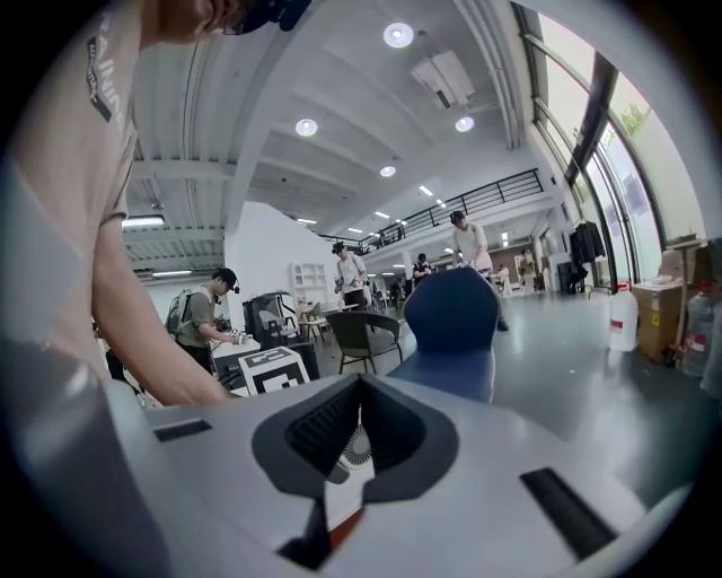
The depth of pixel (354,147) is 471.0 cm.
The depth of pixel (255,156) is 130.5 cm.
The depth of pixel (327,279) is 490.5 cm.
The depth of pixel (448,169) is 481.3 cm.
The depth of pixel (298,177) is 543.9 cm.
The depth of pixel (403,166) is 568.4 cm.
